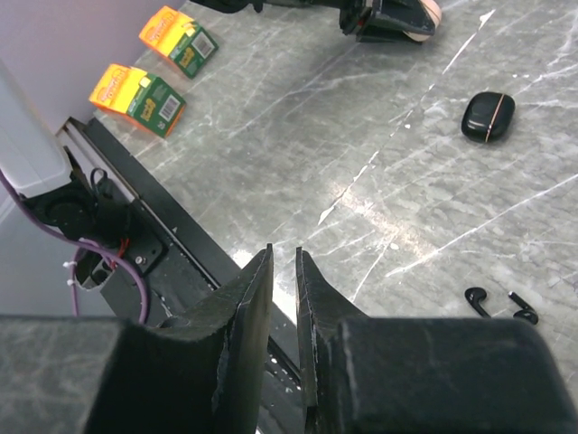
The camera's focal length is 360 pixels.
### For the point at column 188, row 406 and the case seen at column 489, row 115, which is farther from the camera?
The case seen at column 489, row 115

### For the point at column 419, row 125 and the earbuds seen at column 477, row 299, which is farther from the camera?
The point at column 419, row 125

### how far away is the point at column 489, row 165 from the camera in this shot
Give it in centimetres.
About 36.1cm

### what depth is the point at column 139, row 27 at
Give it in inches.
About 26.0in

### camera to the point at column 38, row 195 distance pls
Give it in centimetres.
About 38.5cm

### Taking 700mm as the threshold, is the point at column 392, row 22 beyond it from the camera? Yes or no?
No

